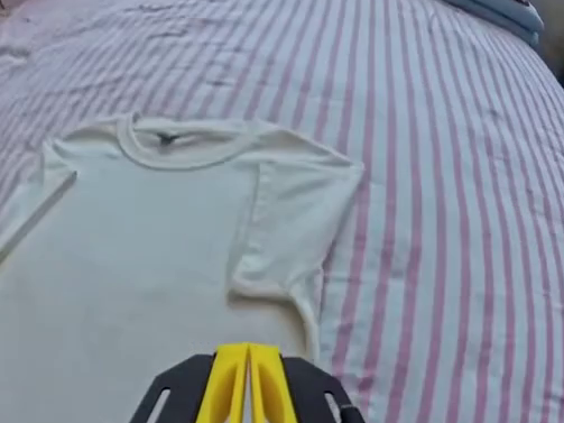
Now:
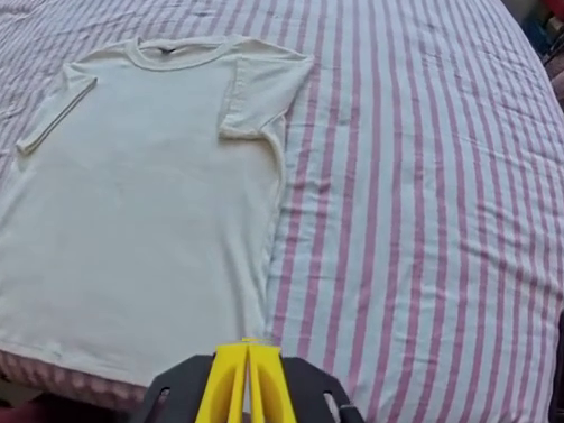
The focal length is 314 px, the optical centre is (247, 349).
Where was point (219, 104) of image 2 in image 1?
[232, 235]
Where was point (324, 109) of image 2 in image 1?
[374, 252]
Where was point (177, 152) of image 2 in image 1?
[172, 308]
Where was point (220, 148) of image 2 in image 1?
[230, 309]
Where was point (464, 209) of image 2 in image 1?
[529, 401]
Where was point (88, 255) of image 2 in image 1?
out of view
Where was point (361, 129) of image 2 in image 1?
[420, 286]
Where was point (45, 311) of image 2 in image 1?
out of view
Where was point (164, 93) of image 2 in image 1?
[160, 205]
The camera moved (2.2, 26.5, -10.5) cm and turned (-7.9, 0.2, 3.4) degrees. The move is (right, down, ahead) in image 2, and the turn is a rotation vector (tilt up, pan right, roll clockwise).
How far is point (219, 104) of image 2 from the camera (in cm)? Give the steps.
In image 1: (232, 235)
Lens distortion: too large to triangulate
Depth by eye ≈ 52.4 cm
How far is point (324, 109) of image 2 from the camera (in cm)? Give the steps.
In image 1: (374, 252)
Lens distortion: too large to triangulate
Depth by eye ≈ 51.1 cm
